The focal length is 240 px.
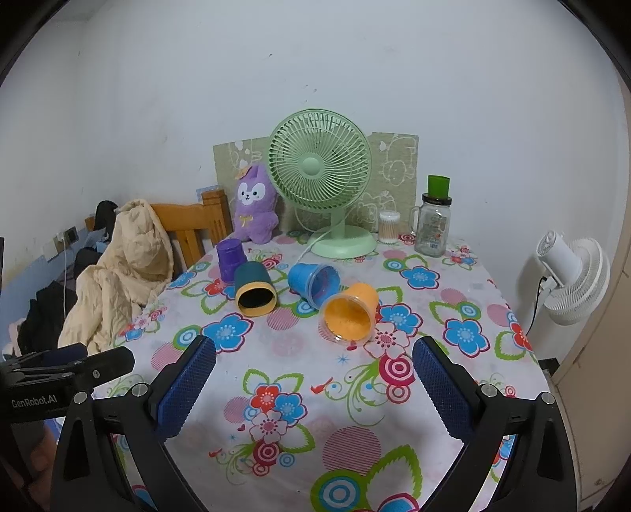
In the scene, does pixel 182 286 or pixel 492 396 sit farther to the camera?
pixel 182 286

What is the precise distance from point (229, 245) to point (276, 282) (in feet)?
0.396

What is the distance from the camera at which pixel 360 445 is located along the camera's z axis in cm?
19.6

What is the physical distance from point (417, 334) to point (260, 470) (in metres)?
0.277

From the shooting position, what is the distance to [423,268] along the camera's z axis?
488mm

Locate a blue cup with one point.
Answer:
(314, 282)

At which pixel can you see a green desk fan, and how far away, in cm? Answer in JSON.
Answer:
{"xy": [322, 177], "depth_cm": 43.3}

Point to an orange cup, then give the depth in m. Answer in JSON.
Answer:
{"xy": [350, 311], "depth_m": 0.359}

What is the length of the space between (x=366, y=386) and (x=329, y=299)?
5.03 inches

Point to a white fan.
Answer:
(572, 280)

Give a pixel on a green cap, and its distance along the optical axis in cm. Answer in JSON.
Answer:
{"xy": [438, 187], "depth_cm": 46.5}

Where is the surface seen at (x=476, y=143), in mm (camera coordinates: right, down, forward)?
(450, -349, 489)

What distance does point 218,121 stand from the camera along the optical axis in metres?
0.599

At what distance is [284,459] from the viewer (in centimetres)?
18.7

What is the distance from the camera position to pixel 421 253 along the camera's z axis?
1.800 ft

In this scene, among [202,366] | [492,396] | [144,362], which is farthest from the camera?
[144,362]

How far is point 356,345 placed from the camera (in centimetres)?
32.2

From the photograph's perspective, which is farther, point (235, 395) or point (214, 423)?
point (235, 395)

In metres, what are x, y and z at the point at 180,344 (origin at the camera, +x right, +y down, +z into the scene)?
(-0.213, 0.119, 0.335)

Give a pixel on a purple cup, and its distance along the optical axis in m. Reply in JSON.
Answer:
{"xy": [231, 259], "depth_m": 0.458}

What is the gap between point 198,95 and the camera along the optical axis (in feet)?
1.823

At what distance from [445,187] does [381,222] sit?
19.1cm

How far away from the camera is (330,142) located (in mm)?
401
